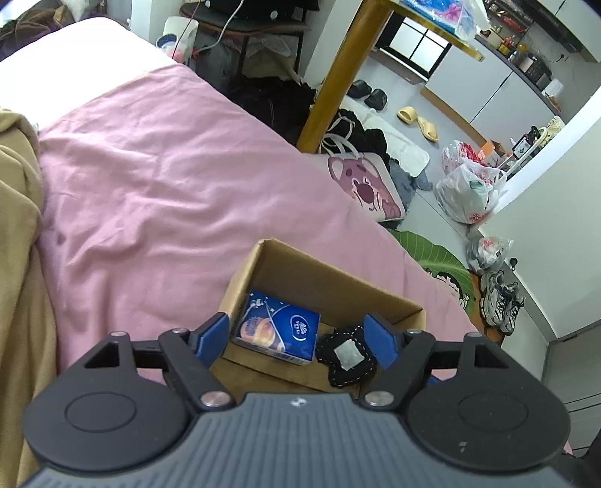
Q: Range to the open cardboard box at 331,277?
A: The open cardboard box at 331,277 sits about 20.5 cm away.
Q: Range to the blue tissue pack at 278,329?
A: The blue tissue pack at 278,329 sits about 22.4 cm away.
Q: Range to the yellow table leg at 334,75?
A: The yellow table leg at 334,75 sits about 62.4 cm away.
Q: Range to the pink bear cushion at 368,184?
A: The pink bear cushion at 368,184 sits about 87.4 cm away.
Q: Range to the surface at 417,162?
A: The surface at 417,162 sits about 120.2 cm away.
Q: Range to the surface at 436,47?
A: The surface at 436,47 sits about 172.9 cm away.
